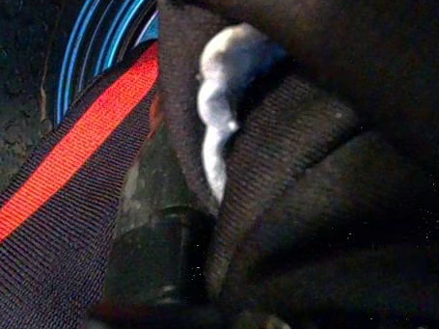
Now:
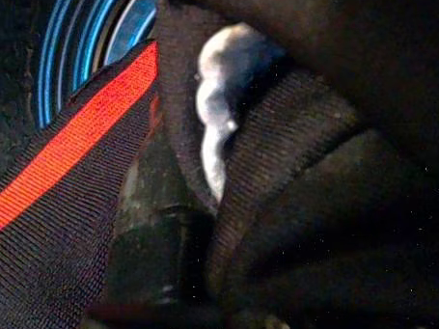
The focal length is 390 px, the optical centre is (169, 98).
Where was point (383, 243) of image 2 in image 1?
on the gripper
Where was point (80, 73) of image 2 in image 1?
hidden
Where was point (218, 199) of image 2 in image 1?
moved
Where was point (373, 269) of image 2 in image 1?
on the gripper
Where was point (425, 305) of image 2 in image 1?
on the gripper
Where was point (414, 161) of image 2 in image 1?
on the gripper
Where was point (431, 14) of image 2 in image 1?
on the gripper
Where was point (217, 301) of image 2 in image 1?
on the gripper
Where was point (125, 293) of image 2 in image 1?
on the gripper
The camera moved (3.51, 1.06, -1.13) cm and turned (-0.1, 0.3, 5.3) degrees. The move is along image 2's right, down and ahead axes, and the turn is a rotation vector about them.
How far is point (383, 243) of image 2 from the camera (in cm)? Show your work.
In image 1: it moves with the camera, so can't triangulate
Depth ≈ 6.3 cm
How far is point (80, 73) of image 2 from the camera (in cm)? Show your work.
In image 1: hidden, so can't triangulate
Depth ≈ 53.5 cm
